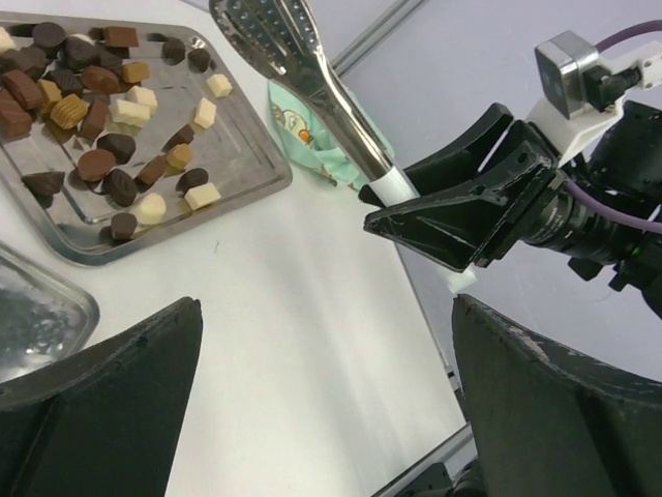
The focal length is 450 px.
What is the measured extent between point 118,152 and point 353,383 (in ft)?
1.21

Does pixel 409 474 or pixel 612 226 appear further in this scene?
pixel 409 474

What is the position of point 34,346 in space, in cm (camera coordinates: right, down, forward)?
(-21.5, 7.1, 32.2)

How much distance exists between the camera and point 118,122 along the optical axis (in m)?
0.47

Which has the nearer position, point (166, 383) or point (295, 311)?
point (166, 383)

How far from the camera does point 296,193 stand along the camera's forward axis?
0.64 m

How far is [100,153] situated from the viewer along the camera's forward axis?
415mm

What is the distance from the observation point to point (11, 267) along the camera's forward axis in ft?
1.10

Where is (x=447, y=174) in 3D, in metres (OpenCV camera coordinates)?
(0.087, -0.055, 0.335)

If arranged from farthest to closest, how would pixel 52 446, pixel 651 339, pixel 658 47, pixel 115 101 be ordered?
1. pixel 651 339
2. pixel 115 101
3. pixel 658 47
4. pixel 52 446

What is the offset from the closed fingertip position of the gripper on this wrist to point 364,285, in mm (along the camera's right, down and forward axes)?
(51, 35, 505)

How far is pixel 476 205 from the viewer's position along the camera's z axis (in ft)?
0.97

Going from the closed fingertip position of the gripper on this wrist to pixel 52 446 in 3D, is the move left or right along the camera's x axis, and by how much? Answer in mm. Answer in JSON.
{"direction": "left", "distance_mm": 41}

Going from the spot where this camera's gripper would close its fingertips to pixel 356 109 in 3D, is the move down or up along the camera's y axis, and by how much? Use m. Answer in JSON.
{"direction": "up", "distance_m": 0.104}

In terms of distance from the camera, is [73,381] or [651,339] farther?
[651,339]

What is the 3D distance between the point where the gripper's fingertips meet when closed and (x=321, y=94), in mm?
152

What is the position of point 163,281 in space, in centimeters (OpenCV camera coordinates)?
(-15.9, 3.1, 42.5)

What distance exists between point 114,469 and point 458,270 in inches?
10.89

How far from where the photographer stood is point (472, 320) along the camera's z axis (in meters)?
0.13

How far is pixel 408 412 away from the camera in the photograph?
1.960 feet

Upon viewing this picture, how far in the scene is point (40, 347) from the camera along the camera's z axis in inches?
12.77

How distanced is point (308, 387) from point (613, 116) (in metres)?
0.38

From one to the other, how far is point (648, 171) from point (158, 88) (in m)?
0.50

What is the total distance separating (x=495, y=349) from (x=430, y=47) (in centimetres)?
82.6

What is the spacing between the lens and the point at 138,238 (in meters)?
0.41

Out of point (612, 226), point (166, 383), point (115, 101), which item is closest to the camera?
point (166, 383)

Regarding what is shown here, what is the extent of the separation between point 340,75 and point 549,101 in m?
0.71
